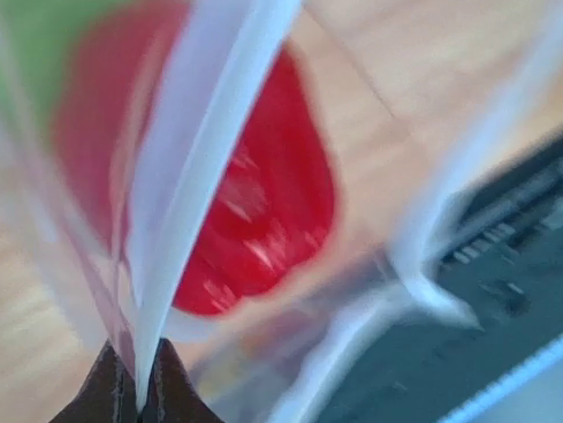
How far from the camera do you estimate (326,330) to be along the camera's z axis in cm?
45.7

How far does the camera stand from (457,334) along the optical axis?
0.51 m

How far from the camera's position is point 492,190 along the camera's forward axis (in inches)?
19.17

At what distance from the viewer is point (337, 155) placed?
1.372 ft

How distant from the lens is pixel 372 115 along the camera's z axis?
42.1 cm

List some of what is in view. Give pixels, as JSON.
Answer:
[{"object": "white zipper", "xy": [233, 69]}]

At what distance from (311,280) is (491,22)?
0.17 meters

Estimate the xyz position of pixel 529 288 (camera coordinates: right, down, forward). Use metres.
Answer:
(0.161, 0.052, 0.532)

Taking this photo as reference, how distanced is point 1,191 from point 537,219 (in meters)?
0.34

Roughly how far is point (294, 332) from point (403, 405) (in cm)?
11.4

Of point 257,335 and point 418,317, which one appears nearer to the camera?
point 257,335

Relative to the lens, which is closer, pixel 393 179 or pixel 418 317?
pixel 393 179

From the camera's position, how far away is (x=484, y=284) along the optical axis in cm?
50.9

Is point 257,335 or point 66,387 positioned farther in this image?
point 257,335

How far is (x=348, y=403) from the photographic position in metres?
0.48

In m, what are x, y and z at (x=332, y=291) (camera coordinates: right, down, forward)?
(0.027, 0.047, 0.450)

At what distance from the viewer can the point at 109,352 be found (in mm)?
129

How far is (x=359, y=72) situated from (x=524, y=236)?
0.18 meters
